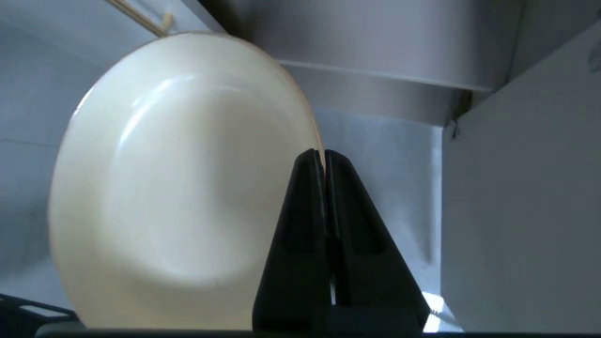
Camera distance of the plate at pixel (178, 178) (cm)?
~17.4 centimetres
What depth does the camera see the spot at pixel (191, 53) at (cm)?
~15.3 centimetres
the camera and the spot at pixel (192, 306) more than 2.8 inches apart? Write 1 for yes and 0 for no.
1
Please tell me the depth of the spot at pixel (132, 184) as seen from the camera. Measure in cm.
~17.3 centimetres
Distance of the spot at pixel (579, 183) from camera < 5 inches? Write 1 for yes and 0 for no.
0
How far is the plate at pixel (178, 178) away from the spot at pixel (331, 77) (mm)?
~625 millimetres
